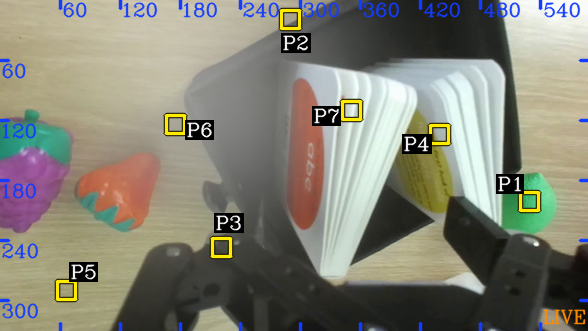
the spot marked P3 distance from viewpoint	112 millimeters.
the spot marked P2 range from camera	220 millimeters.
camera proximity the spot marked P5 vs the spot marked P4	The spot marked P4.
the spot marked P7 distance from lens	133 millimeters.
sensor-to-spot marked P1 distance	269 millimeters.
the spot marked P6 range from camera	230 millimeters.
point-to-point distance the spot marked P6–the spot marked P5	157 millimeters.
